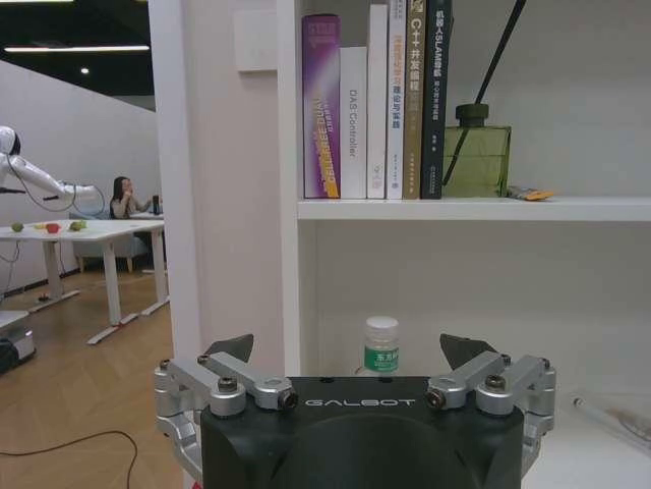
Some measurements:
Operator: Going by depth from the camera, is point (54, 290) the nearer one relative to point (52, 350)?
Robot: No
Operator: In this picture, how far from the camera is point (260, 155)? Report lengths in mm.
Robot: 657 mm
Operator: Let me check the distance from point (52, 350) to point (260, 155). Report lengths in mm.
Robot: 2684 mm
